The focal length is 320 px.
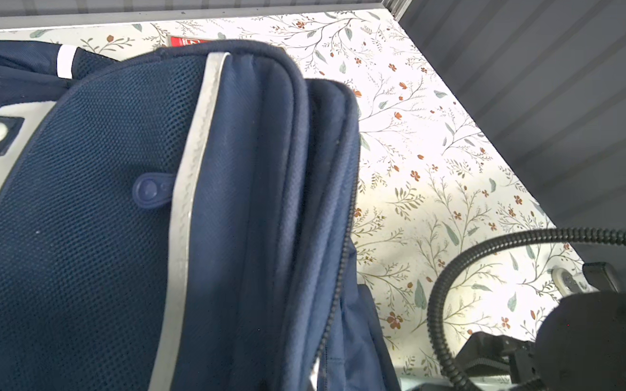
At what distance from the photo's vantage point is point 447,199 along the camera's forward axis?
48.7cm

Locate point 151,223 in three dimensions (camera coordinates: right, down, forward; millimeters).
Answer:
(-66, 11, 125)

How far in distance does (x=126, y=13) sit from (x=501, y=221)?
60.4 cm

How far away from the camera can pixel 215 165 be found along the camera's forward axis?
0.396ft

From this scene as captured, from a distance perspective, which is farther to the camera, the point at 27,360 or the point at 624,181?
the point at 624,181

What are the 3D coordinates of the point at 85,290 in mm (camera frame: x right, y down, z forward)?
(-90, 35, 117)

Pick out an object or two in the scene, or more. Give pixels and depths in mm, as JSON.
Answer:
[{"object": "student bag", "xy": [82, 275], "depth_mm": 119}]

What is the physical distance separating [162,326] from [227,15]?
1.661 ft

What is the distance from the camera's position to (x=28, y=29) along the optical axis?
1.160ft

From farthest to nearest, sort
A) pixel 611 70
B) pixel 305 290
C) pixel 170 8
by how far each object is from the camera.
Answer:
pixel 611 70 → pixel 170 8 → pixel 305 290

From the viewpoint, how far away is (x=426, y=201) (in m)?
0.468

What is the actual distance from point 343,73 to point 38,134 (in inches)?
17.68

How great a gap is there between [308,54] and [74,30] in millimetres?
315

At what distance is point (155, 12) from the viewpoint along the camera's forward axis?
444 millimetres

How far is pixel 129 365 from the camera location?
10.7cm

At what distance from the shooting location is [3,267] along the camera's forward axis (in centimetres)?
12.1

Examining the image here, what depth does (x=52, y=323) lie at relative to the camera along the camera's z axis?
0.372ft

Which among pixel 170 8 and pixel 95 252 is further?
pixel 170 8
